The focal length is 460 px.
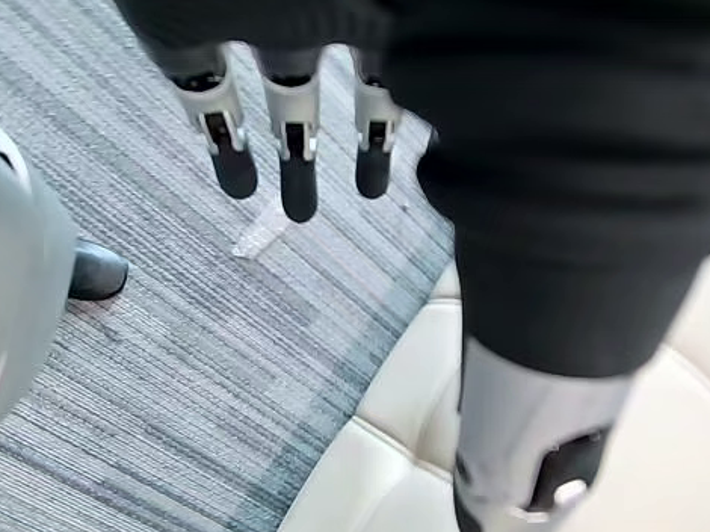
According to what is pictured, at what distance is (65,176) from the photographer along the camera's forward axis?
52.3cm

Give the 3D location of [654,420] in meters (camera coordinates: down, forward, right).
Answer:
(0.129, 0.381, 0.250)

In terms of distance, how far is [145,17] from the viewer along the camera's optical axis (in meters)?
0.075

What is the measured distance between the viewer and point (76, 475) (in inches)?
19.94

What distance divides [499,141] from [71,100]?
61.0 centimetres

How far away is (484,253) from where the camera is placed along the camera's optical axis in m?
0.065

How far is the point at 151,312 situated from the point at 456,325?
1.249 ft

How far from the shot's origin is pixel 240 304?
614 millimetres

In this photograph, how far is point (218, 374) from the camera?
593 millimetres

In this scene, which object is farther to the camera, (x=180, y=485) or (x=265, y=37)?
(x=180, y=485)

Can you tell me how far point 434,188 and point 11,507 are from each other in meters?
0.621

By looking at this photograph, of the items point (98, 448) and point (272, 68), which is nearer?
point (272, 68)

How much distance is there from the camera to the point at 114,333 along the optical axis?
0.538m

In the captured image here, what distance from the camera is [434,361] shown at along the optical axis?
0.554 m

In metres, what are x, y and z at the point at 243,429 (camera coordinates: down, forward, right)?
(0.221, 0.602, -0.151)

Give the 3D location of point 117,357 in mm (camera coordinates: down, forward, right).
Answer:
(110, 537, -285)

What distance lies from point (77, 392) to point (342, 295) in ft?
1.183

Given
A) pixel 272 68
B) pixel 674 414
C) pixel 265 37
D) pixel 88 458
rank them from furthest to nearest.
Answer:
pixel 88 458 → pixel 674 414 → pixel 272 68 → pixel 265 37

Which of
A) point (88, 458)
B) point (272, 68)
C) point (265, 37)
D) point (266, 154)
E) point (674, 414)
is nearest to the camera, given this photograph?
point (265, 37)

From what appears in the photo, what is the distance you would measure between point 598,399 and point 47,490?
2.014 feet

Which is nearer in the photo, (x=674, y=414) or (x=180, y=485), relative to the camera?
(x=674, y=414)

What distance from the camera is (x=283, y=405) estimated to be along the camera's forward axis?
2.070ft

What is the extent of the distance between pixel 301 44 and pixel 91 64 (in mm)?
591
